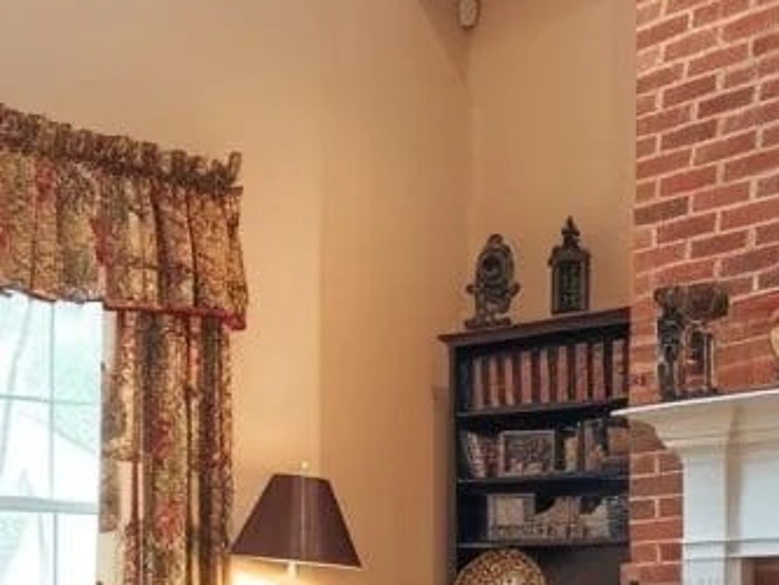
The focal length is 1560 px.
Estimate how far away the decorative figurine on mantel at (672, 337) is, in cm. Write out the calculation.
Edge pixels: (670, 286), (671, 401)
Actual size ≈ 31.2 cm
Apparent size = √((671 − 670)² + (401 − 286)²) = 115 px
Distance from the camera = focal length × actual size ÷ apparent size = 1560 × 31.2 ÷ 115 = 423.2 cm
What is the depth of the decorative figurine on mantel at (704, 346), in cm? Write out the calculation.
Edge pixels: (709, 282), (703, 395)
Actual size ≈ 30.3 cm
Apparent size = √((709 − 703)² + (395 − 282)²) = 113 px
Distance from the camera = focal length × actual size ÷ apparent size = 1560 × 30.3 ÷ 113 = 418.3 cm
